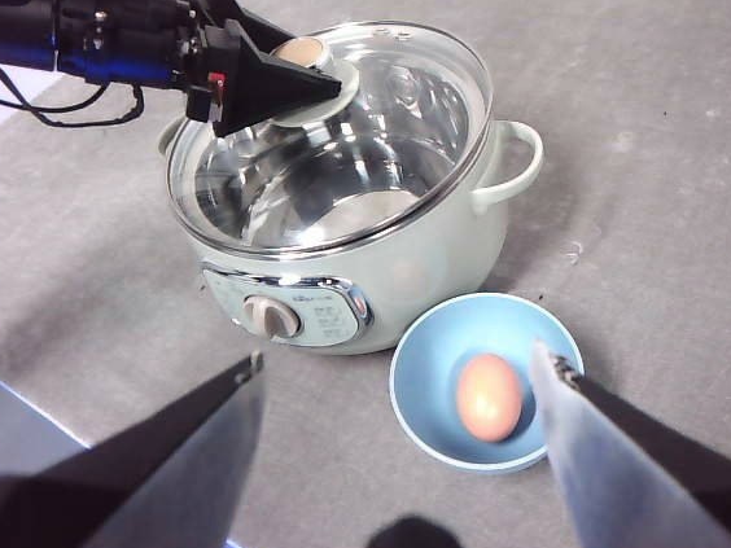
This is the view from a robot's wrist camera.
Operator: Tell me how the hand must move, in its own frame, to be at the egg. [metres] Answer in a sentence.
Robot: Using the gripper's own axes, the move from the fingertips to the egg is 0.055 m to the right, 0.144 m down and 0.195 m forward.
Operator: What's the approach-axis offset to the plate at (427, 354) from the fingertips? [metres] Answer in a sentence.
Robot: To be level with the plate, the gripper must still advance 0.232 m.
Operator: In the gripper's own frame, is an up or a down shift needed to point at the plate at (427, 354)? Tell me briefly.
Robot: It's down.
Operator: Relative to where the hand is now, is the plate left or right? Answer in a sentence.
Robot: With the gripper as reference, the plate sits to the right.
